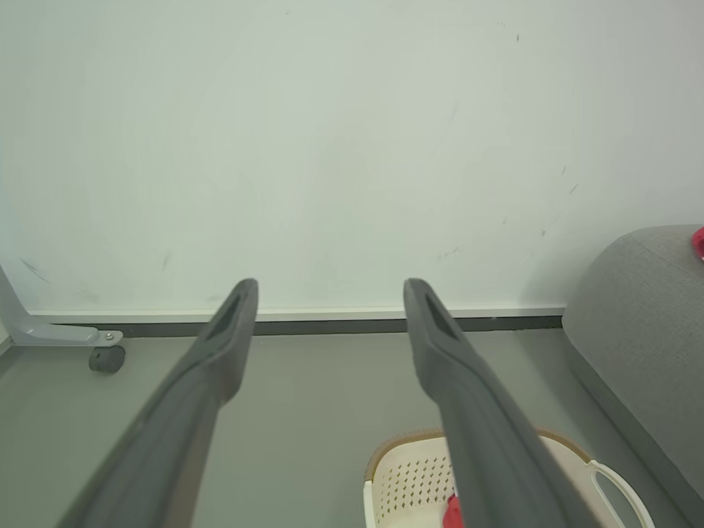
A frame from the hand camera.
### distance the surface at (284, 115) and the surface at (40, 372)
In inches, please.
26.5

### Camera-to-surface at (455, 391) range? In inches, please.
3.5

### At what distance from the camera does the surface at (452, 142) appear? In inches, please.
25.7

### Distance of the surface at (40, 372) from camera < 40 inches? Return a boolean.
true

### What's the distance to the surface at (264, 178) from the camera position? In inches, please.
25.1

